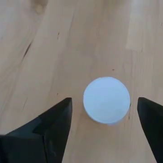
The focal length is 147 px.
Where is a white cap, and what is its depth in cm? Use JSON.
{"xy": [106, 99], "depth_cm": 13.6}
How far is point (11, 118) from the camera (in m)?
0.188
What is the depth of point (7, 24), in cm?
22.8
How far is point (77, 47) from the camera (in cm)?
22.5
